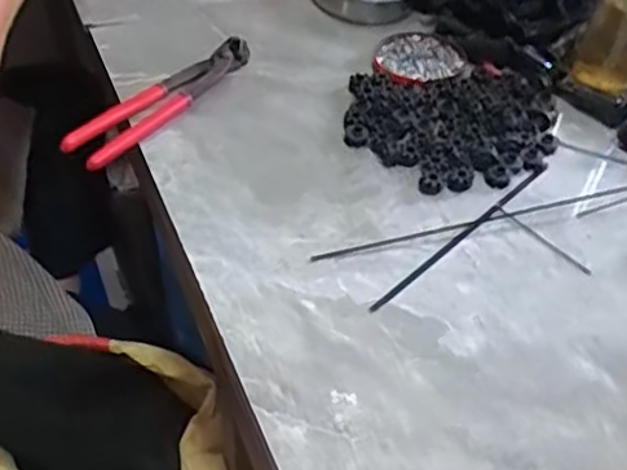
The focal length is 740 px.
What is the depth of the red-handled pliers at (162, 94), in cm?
62.8
